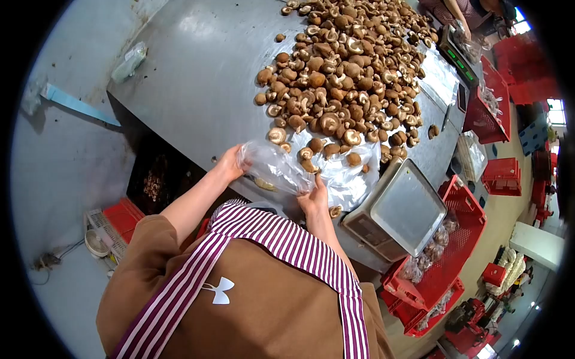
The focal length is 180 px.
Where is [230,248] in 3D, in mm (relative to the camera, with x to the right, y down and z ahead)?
(-84, 95, 229)

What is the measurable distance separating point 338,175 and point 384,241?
12.42 inches

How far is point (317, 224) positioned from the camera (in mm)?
471

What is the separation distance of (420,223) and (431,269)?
109.5 centimetres

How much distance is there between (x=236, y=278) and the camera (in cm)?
19.4

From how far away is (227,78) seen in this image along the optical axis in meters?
0.576

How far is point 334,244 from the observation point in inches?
17.75

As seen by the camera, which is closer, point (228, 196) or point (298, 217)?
point (298, 217)

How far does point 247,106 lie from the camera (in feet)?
1.930

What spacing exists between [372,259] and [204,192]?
66.7 centimetres

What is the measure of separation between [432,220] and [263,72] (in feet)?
2.685

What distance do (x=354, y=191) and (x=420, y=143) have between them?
375 millimetres

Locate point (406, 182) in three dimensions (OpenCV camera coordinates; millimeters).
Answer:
(380, 13, 524)

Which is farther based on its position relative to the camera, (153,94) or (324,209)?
(153,94)

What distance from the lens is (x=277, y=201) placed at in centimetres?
63.2

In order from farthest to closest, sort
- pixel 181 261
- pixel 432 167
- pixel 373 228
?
pixel 432 167 → pixel 373 228 → pixel 181 261

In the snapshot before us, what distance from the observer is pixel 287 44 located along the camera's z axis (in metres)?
0.560

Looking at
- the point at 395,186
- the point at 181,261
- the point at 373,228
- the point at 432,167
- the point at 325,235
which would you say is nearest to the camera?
the point at 181,261

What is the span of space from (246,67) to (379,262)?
0.940m

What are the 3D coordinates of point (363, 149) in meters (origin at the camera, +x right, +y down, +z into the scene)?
(0.239, -0.099, 0.581)

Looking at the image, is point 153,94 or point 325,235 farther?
point 153,94

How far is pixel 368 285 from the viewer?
37.4 cm

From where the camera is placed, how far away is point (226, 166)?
468 millimetres
